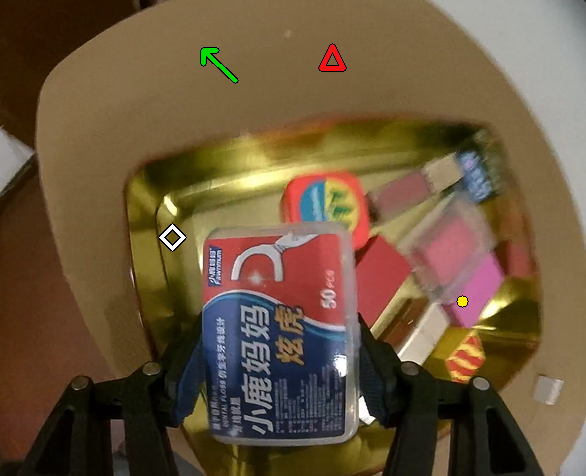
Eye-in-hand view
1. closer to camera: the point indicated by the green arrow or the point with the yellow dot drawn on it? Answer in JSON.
{"answer": "point with the yellow dot drawn on it"}
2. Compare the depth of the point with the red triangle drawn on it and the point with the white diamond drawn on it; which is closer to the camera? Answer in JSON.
{"answer": "point with the white diamond drawn on it"}
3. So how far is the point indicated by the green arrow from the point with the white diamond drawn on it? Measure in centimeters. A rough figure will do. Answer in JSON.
{"answer_cm": 17}
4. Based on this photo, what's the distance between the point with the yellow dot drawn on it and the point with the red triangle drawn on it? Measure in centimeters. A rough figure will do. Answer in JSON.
{"answer_cm": 23}
